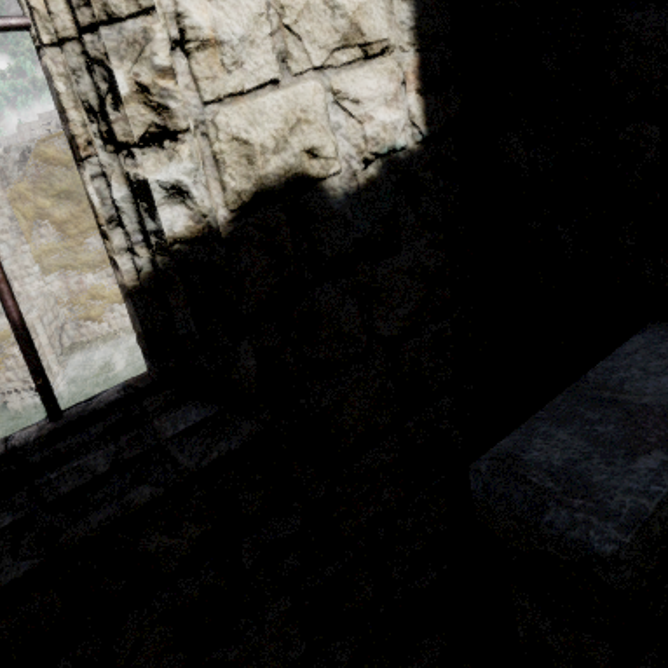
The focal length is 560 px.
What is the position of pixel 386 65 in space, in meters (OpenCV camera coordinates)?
(0.22, -1.17, 2.30)

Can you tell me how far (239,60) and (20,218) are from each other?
25.8 metres

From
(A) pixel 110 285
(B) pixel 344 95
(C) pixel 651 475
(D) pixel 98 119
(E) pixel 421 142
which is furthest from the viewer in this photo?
(A) pixel 110 285

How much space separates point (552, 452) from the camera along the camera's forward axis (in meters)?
1.80

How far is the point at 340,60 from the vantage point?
2161 mm

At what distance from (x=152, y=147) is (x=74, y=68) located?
1.17 feet

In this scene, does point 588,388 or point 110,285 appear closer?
point 588,388

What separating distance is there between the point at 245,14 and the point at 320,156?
1.98 feet

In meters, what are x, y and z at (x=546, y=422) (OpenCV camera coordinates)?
(0.68, 0.27, 1.93)

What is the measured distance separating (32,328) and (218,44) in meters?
24.1

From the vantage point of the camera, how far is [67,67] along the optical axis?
5.58 ft

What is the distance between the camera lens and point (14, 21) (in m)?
1.63

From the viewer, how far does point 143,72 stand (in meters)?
1.69

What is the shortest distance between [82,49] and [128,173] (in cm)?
43

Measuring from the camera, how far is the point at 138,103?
1.72m

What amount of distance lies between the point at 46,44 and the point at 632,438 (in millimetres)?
2213

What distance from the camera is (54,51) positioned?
1682 mm

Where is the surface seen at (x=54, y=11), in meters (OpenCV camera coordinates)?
(-0.90, -1.04, 1.61)

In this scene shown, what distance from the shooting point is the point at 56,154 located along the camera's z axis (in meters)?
22.6

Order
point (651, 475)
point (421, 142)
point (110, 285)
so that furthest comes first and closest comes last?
point (110, 285) → point (421, 142) → point (651, 475)

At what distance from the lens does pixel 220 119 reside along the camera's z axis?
192 cm
